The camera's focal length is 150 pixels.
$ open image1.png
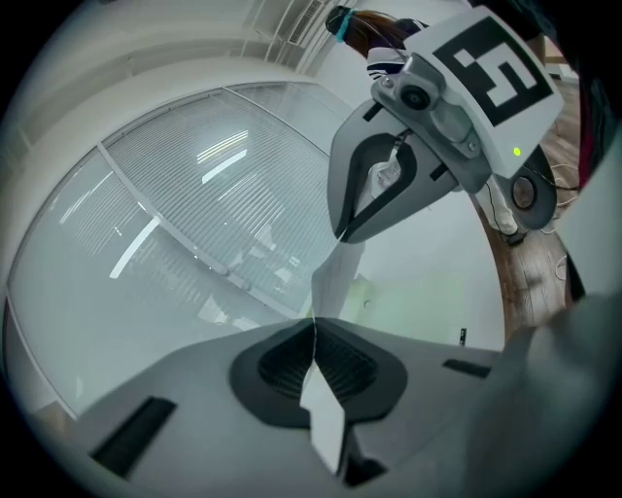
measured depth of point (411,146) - 8.1 cm.
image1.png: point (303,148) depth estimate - 90.1 cm.
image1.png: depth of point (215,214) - 52.5 cm.
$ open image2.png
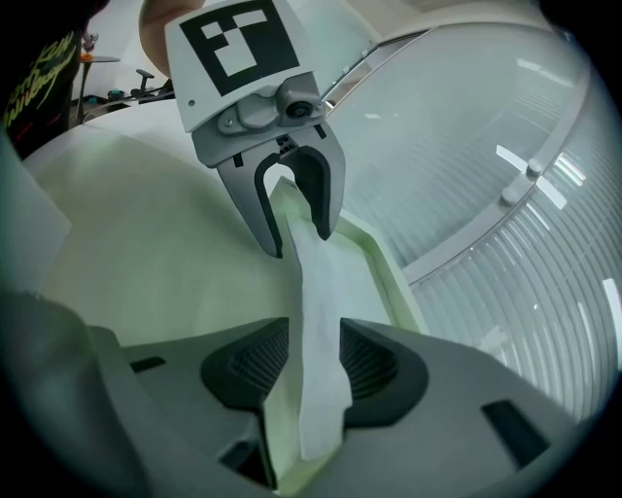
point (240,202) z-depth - 9.9 cm.
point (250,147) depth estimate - 8.6 cm.
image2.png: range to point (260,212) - 10.8 cm.
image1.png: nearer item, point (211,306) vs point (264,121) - Point (211,306).
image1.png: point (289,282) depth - 59.1 cm.
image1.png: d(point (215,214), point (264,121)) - 80.0 cm.
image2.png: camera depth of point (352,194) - 46.1 cm.
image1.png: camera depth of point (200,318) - 39.3 cm.
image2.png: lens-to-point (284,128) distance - 8.9 cm.
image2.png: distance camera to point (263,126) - 7.9 cm.
